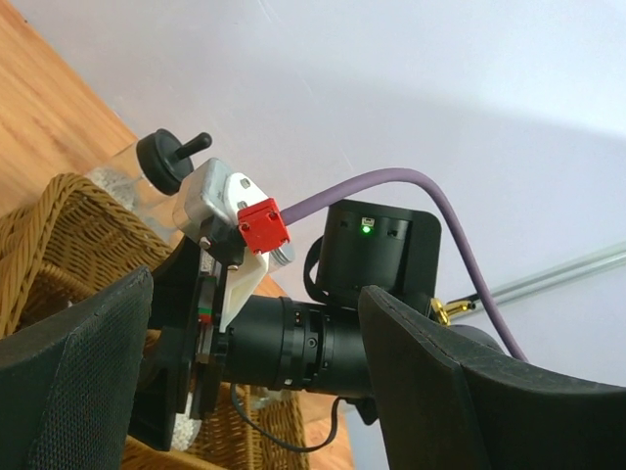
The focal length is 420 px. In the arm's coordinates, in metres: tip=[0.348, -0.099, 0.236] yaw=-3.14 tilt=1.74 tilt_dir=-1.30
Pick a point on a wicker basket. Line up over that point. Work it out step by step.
Wicker basket: at (72, 242)
Where the gripper would land: left of the image
Offset right in the image ≈ 0.000 m
Offset up in the image ≈ 0.204 m
Image right, in the arm's axes = (cos(yaw), sin(yaw)) = (cos(-3.14), sin(-3.14)) = (-1.000, -0.002)
Image up, in the arm's axes = (-sin(yaw), cos(yaw)) = (0.002, -1.000)
Move = offset right × image right + offset up × image up = 0.000 × (-1.000, -0.002) + 0.204 × (0.002, -1.000) = (0.000, -0.204) m
Target = tip + move = (0.348, -0.099) + (0.000, -0.204) = (0.348, -0.303) m
Distance to move = √(0.000² + (-0.204)²) = 0.204 m
Lined up before moving (within 0.02 m)? 0.204 ≥ 0.02, so no
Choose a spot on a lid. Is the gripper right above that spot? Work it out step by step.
Lid: at (164, 161)
Where the gripper would land: left of the image
Offset right in the image ≈ -0.007 m (as if seen from straight overhead; perspective puts the point's pixel right of the landing spot)
Offset up in the image ≈ 0.255 m
Image right, in the arm's axes = (cos(yaw), sin(yaw)) = (cos(-3.14), sin(-3.14)) = (-1.000, -0.002)
Image up, in the arm's axes = (-sin(yaw), cos(yaw)) = (0.002, -1.000)
Move = offset right × image right + offset up × image up = -0.007 × (-1.000, -0.002) + 0.255 × (0.002, -1.000) = (0.008, -0.255) m
Target = tip + move = (0.348, -0.099) + (0.008, -0.255) = (0.356, -0.354) m
Distance to move = √(0.008² + (-0.255)²) = 0.255 m
Lined up (within 0.02 m)? 0.255 ≥ 0.02, so no
